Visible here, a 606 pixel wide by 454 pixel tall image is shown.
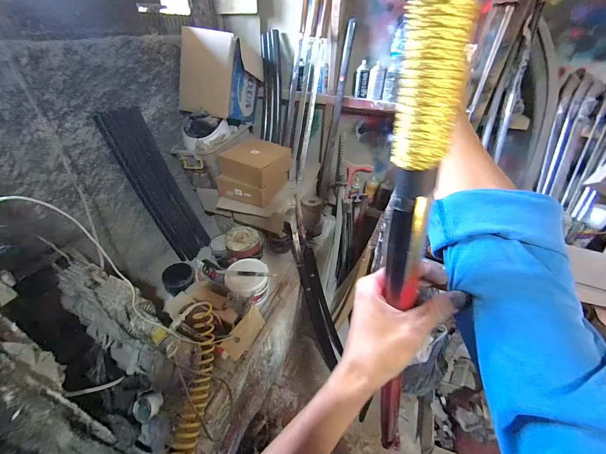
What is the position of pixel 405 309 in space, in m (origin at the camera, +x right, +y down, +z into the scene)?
(0.091, 0.074, 0.233)

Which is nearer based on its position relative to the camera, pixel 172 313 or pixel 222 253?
pixel 172 313

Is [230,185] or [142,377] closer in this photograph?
[142,377]

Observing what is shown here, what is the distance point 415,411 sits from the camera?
4.393 ft

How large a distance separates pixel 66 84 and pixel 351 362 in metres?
1.30

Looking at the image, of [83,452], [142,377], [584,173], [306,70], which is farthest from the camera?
[306,70]

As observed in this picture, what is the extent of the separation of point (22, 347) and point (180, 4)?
1.51m

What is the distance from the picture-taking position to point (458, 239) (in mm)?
235

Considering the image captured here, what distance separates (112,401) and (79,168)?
852mm

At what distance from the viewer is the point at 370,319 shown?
23.2 centimetres

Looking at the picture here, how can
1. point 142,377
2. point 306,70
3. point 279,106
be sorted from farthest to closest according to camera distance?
point 279,106 → point 306,70 → point 142,377

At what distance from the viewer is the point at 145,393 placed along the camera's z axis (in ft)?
2.75

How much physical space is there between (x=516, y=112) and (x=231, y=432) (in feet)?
5.66

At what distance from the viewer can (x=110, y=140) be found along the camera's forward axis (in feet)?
3.57

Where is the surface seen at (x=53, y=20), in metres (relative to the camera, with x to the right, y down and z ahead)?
(-0.809, -0.673, 0.850)

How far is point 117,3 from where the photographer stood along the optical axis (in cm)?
100.3

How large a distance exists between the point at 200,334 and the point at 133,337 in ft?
0.63

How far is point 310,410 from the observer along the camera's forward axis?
241 mm

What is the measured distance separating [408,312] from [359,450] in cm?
146.1

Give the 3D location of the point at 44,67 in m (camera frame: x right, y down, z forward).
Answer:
(-0.863, -0.532, 0.874)

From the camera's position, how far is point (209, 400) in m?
0.88

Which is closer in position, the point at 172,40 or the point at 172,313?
the point at 172,313

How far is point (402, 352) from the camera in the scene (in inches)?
8.60
